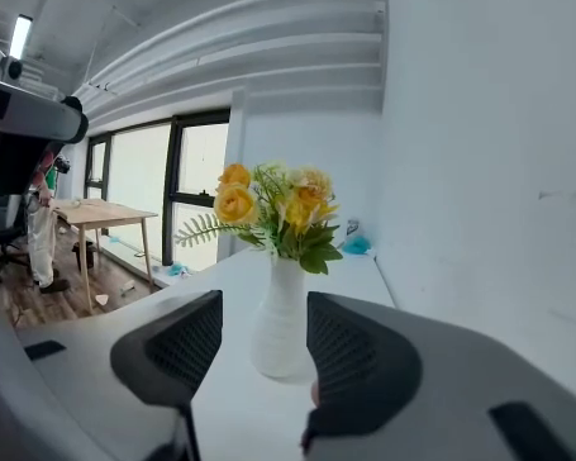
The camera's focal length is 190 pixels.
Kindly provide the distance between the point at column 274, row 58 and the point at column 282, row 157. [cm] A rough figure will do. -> about 71cm
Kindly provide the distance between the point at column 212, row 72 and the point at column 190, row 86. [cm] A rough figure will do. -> about 23cm
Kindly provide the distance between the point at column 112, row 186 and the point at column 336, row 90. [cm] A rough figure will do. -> about 297cm
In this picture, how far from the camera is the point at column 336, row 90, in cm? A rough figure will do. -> about 96cm
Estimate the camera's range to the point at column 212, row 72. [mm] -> about 1101mm
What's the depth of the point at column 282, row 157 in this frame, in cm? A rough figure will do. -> about 112cm
